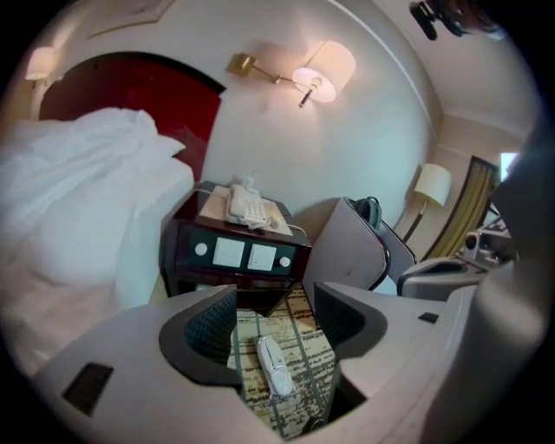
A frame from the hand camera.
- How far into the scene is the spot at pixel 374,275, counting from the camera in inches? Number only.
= 19.6
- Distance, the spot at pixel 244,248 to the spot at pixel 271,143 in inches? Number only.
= 23.9
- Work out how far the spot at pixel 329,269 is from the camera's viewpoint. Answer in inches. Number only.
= 30.4
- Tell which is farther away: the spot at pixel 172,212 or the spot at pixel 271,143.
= spot at pixel 271,143
